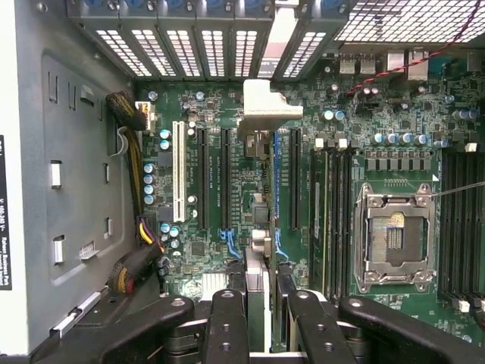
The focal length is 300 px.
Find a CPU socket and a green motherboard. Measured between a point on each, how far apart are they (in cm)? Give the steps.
CPU socket: pixel (395, 224), depth ~ 27.3 cm
Green motherboard: pixel (320, 181), depth ~ 26.0 cm
Difference in the image plane ~ 8.2 cm
Depth difference = 27.3 - 26.0 = 1.3 cm
Total distance = sqrt(difference in the image plane**2 + depth difference**2) = sqrt(8.2**2 + 1.3**2) = 8.3 cm
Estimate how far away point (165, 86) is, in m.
0.264
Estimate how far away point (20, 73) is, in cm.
12.2
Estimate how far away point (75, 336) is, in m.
0.146
